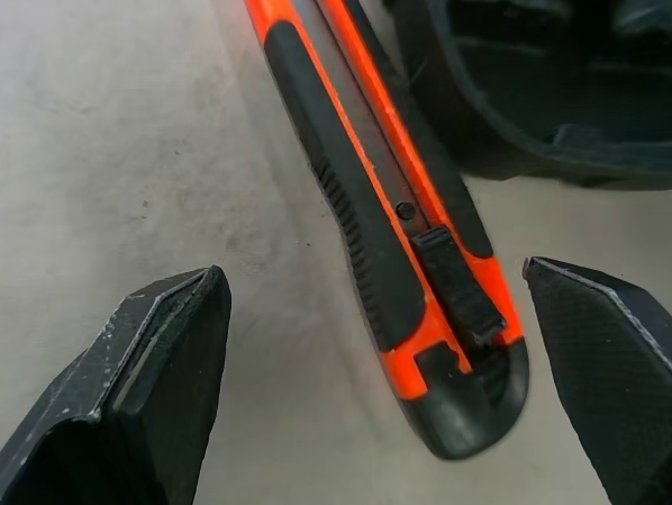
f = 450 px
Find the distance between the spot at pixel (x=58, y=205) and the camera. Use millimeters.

100 mm

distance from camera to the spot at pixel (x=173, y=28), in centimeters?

11.7 cm

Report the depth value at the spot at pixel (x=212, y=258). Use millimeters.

107 mm

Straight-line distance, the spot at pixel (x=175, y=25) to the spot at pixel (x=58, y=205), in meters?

0.057 m

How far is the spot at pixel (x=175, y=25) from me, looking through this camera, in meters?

0.117 m

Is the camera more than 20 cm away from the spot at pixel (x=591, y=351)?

no

